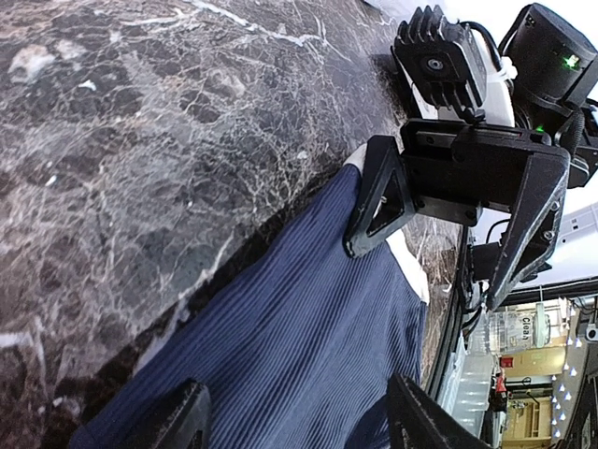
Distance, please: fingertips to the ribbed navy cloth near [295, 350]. ~0.036 m.
